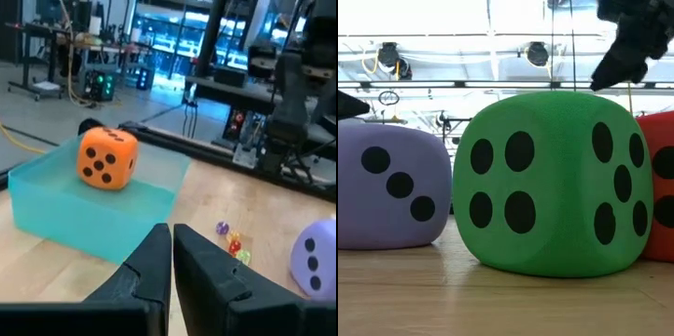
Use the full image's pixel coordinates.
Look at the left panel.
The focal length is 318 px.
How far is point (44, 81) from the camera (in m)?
4.646
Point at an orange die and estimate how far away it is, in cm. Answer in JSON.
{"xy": [108, 159], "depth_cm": 48.4}
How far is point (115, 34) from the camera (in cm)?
459.0
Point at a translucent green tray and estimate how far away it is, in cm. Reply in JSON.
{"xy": [70, 211], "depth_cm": 34.3}
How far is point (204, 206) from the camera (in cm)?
52.8
